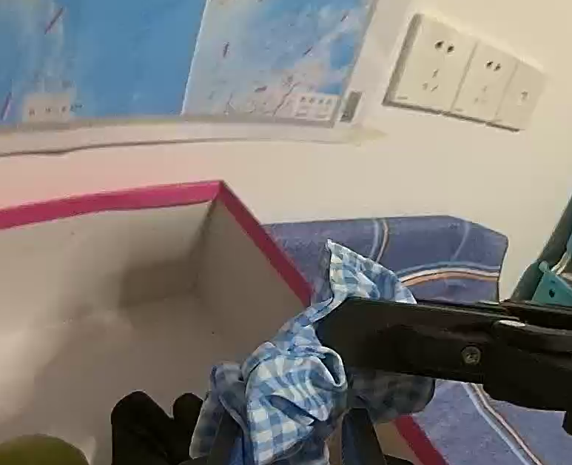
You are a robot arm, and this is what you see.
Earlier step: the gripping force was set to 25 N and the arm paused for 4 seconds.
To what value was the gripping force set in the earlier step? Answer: 25 N
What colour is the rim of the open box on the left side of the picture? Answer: Pink
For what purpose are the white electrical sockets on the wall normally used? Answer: They are used to supply electrical power to devices that are plugged into them.
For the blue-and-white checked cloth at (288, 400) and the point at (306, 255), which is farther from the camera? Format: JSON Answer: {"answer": "point at (306, 255)"}
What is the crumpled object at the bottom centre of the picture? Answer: It is a blue-and-white checked cloth.
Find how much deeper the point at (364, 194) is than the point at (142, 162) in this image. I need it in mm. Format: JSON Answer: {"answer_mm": 137}
